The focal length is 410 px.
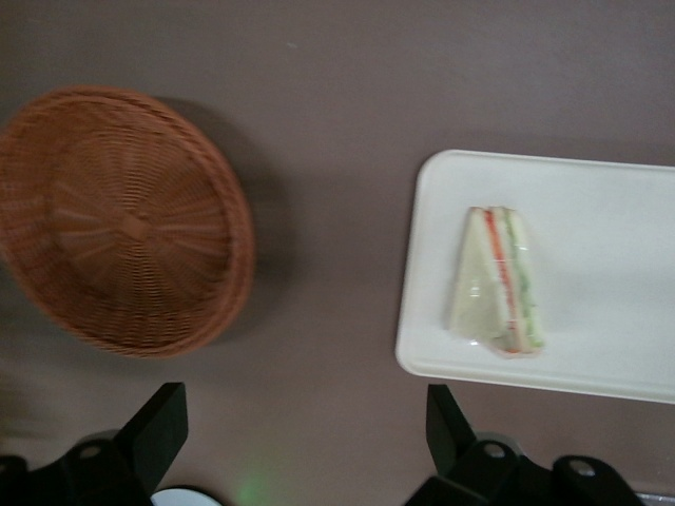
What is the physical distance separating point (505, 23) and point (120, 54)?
37.9 centimetres

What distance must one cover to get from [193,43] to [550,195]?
390 mm

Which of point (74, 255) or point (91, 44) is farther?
point (74, 255)

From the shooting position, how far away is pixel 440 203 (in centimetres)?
42.9

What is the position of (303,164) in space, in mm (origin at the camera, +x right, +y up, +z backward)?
(-39, 99, -434)

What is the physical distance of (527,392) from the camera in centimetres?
49.8

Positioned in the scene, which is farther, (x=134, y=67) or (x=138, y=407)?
(x=138, y=407)

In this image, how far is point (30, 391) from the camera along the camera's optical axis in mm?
585

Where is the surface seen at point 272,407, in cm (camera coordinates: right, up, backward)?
(-9.1, -20.0, -54.8)

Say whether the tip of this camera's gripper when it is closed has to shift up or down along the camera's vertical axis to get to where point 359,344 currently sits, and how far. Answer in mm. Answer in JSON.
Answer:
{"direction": "down", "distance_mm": 52}

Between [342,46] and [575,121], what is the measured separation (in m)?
0.236

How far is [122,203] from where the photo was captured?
45.4 cm

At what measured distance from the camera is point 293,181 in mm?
441

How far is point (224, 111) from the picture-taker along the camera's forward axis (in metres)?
0.423

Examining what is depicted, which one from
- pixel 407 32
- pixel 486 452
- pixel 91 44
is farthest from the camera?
pixel 91 44

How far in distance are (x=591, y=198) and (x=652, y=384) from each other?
0.242 m

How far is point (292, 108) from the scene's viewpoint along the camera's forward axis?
41.6 centimetres

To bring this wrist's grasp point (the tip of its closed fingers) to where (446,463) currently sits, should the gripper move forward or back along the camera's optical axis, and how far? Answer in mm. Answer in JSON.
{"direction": "back", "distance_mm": 45}

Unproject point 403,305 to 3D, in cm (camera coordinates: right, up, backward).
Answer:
(7.3, -5.4, -47.1)

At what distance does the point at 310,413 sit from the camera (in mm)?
545

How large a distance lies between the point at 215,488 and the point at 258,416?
160mm

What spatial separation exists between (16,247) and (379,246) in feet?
1.321

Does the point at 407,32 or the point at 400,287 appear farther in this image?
the point at 400,287

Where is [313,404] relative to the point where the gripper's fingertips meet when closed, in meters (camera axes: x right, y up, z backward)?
(-0.023, -0.140, -0.375)

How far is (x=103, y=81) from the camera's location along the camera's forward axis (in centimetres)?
42.7

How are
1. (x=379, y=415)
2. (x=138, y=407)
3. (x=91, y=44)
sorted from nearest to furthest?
(x=91, y=44), (x=379, y=415), (x=138, y=407)

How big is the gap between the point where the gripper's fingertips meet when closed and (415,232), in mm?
303
